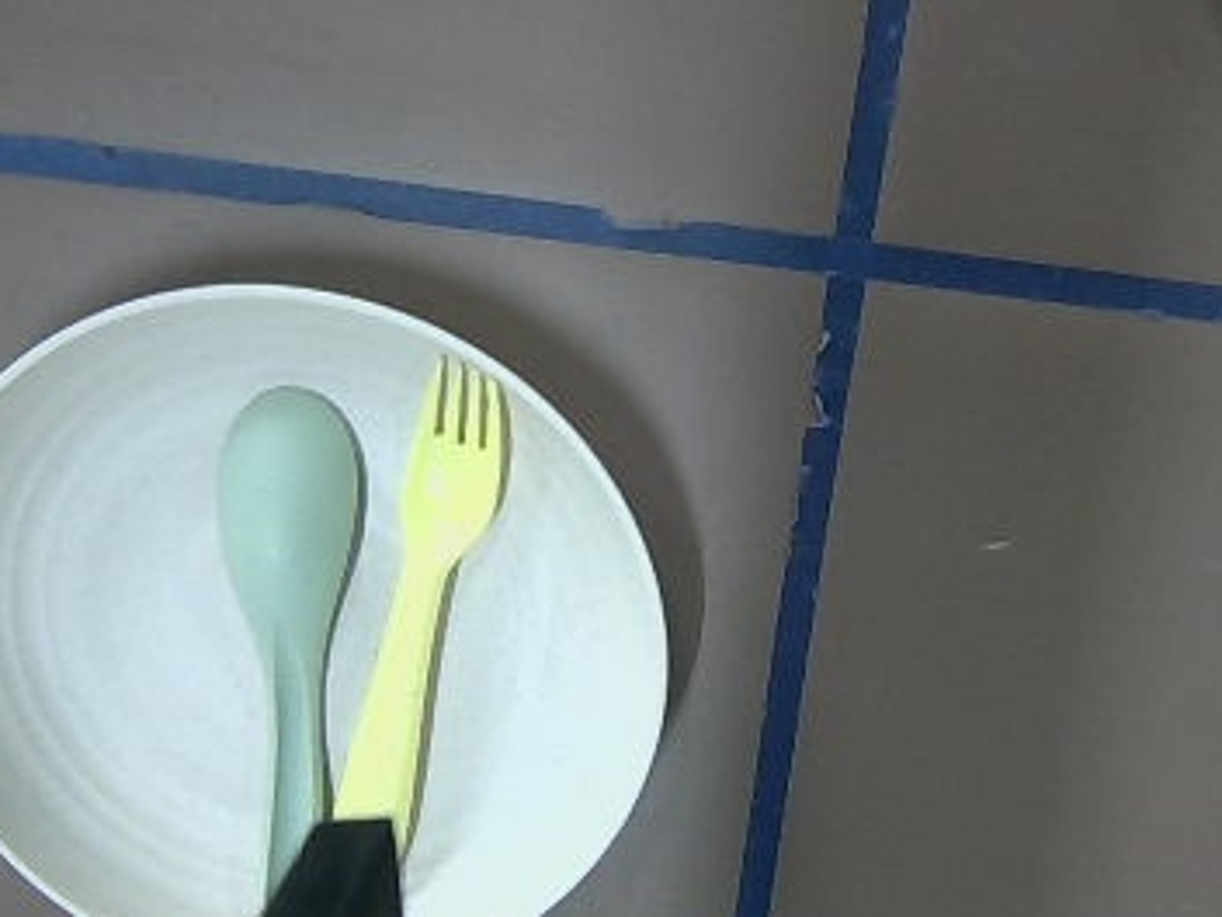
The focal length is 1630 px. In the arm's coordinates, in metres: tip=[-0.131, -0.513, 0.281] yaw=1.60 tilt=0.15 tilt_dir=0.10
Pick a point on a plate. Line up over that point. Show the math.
Plate: at (85, 679)
Where the gripper would land: (823, 244)
Offset right in the picture ~ -0.204 m
Offset up in the picture ~ -0.116 m
Picture right, in the arm's axes = (cos(yaw), sin(yaw)) = (cos(1.60), sin(1.60)) = (-0.029, 1.000)
Picture up, in the arm's axes = (-sin(yaw), cos(yaw)) = (-1.000, -0.029)
Move = offset right * picture right + offset up * picture up = -0.204 * (-0.029, 1.000) + (-0.116) * (-1.000, -0.029) = (0.122, -0.201) m
New position = tip + move = (-0.131, -0.513) + (0.122, -0.201) = (-0.009, -0.714) m
Distance to move = sqrt(0.122**2 + (-0.201)**2) = 0.235 m
Already lined up (within 0.02 m)? 0.235 >= 0.02, so no
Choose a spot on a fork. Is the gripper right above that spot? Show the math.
Fork: at (421, 620)
Where the gripper would land: (823, 244)
Offset right in the picture ~ -0.108 m
Offset up in the picture ~ -0.098 m
Picture right, in the arm's axes = (cos(yaw), sin(yaw)) = (cos(1.60), sin(1.60)) = (-0.029, 1.000)
Picture up, in the arm's axes = (-sin(yaw), cos(yaw)) = (-1.000, -0.029)
Move = offset right * picture right + offset up * picture up = -0.108 * (-0.029, 1.000) + (-0.098) * (-1.000, -0.029) = (0.101, -0.105) m
New position = tip + move = (-0.131, -0.513) + (0.101, -0.105) = (-0.030, -0.618) m
Distance to move = sqrt(0.101**2 + (-0.105)**2) = 0.146 m
Lined up (within 0.02 m)? 0.146 >= 0.02, so no
